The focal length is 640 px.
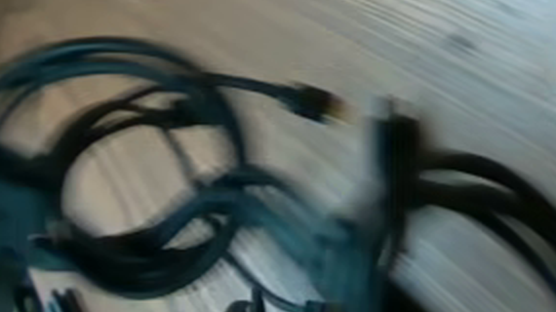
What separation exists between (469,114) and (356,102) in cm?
6.9

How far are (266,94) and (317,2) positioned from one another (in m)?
0.07

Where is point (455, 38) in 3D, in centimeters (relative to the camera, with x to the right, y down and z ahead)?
(8.1, -5.4, 28.6)

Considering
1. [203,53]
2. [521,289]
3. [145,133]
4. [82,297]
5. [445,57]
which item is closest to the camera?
[521,289]

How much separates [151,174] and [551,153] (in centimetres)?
32.3

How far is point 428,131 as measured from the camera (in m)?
0.30

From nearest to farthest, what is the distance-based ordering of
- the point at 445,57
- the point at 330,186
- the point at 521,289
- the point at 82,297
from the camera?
1. the point at 521,289
2. the point at 445,57
3. the point at 330,186
4. the point at 82,297

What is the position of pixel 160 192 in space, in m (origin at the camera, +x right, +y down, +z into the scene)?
(-0.088, 0.027, 0.485)

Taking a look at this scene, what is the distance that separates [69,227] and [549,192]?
180mm

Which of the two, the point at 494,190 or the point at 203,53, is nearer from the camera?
the point at 494,190

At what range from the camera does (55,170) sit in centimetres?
21.0

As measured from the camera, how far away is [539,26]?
9.99 inches

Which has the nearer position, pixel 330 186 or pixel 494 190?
pixel 494 190

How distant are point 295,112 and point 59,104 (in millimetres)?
364

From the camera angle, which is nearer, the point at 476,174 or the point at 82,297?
the point at 476,174

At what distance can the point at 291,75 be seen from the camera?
37.2 cm

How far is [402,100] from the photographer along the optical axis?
0.31 m

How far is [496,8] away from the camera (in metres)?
0.27

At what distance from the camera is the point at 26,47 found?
74.4 cm

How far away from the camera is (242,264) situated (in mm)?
400

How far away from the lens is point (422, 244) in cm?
29.6

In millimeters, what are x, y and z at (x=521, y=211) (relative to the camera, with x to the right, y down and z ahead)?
(95, 21, 247)

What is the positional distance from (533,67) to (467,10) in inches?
1.69
